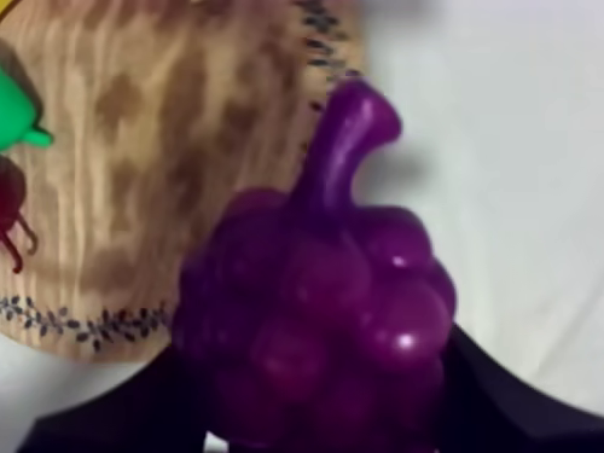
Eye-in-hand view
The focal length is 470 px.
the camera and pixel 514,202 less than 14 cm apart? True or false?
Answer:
False.
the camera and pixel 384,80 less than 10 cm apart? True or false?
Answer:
False.
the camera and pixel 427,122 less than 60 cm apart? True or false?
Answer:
True.
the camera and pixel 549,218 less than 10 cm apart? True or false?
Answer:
False.
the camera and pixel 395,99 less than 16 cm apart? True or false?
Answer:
False.
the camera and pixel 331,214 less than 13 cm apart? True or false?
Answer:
True.
